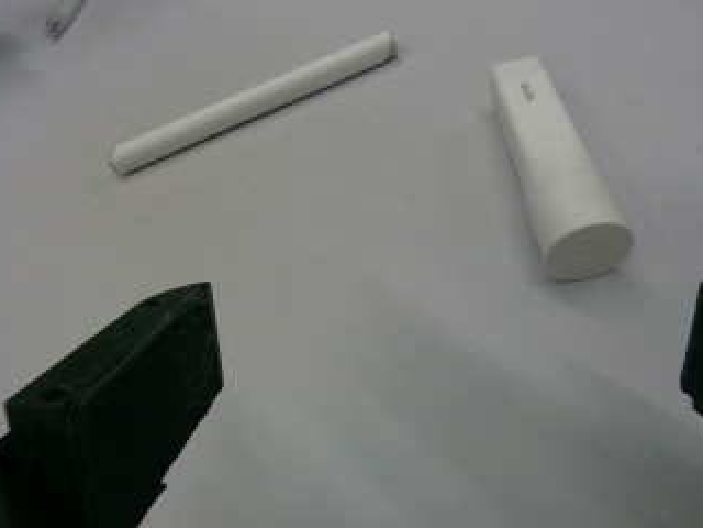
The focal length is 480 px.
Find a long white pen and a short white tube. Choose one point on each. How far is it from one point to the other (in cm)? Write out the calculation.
Long white pen: at (253, 102), depth ~ 22.7 cm
Short white tube: at (563, 166), depth ~ 14.1 cm
Offset in the image plane ~ 12.8 cm
Depth offset = 22.7 - 14.1 = 8.6 cm
Total distance = sqrt(offset in the image plane**2 + depth offset**2) = sqrt(12.8**2 + 8.6**2) = 15.4 cm
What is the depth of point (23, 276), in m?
0.199
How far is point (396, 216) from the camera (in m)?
0.173
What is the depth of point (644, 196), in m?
0.156
